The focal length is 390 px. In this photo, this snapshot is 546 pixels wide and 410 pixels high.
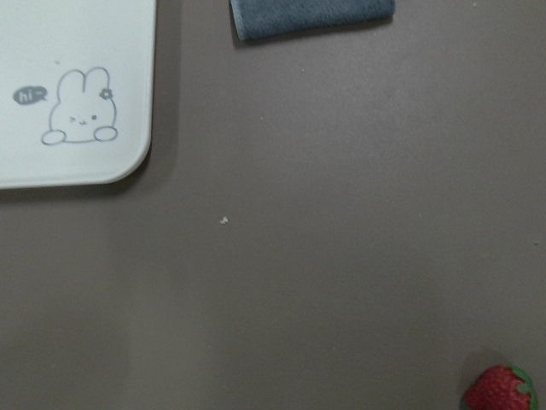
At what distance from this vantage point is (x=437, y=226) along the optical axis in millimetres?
263

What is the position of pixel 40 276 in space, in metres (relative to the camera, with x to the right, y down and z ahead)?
(-0.166, 0.052, 0.280)

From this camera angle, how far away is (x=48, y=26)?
32.5 cm

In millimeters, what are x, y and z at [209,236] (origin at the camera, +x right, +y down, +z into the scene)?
(-45, 23, 276)

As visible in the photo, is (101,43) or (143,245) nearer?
(143,245)

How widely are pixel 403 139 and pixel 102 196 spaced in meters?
0.22

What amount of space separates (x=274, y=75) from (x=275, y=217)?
0.11 metres

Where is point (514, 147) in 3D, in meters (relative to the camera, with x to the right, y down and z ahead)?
(0.165, -0.039, 0.270)

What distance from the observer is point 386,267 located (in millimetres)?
260

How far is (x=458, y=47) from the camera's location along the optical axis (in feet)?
0.95

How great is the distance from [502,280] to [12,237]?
34.1 centimetres

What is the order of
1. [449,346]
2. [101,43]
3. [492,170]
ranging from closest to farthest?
[449,346] < [492,170] < [101,43]

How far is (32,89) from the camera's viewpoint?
12.32 inches

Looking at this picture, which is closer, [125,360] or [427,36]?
[125,360]

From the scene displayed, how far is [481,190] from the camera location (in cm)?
26.6

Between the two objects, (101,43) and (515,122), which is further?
(101,43)

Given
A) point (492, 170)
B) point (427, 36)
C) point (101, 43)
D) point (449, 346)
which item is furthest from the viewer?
point (101, 43)

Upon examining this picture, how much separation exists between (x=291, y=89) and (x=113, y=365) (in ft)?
0.75

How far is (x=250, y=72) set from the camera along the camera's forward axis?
301 millimetres

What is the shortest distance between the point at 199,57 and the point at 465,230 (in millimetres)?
231

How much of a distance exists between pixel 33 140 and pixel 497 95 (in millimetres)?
345

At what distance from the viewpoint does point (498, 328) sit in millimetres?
246

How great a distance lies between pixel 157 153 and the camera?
29.3 centimetres
